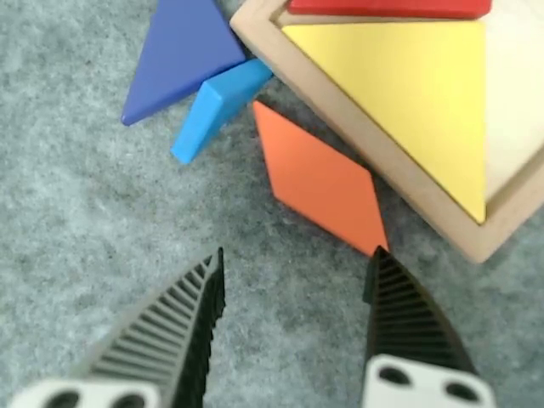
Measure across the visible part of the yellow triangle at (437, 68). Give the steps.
True span ~ 4.9 cm
Endpoints: (382, 126), (481, 23)
Apparent span = sqrt((481 - 382)**2 + (126 - 23)**2) = 143 px
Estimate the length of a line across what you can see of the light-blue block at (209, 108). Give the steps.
True span ~ 4.5 cm
Endpoints: (170, 148), (258, 59)
Apparent span = sqrt((258 - 170)**2 + (148 - 59)**2) = 125 px
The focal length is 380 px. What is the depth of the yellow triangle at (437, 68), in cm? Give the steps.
Depth = focal length * true span / apparent span = 380 * 4.9 / 143 = 13.0 cm
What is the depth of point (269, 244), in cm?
14.6
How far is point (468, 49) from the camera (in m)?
0.131
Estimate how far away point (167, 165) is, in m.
0.146
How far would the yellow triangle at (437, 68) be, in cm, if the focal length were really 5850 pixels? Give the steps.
Depth = focal length * true span / apparent span = 5850 * 4.9 / 143 = 200.5 cm
